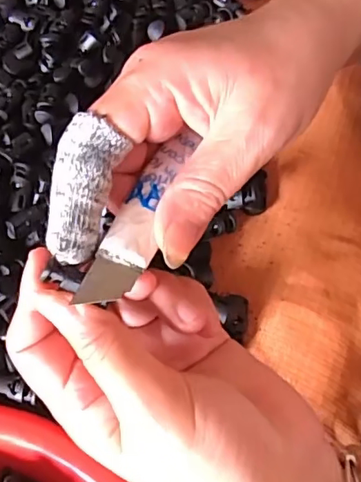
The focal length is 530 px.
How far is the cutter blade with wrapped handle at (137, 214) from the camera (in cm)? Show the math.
Opposite edges: (193, 131), (97, 303)
True size ≈ 7.6 cm
Apparent size = √((193 - 97)² + (303 - 131)²) = 197 px
Distance from the camera = focal length · true size / apparent size = 530 · 7.6 / 197 = 20.4 cm
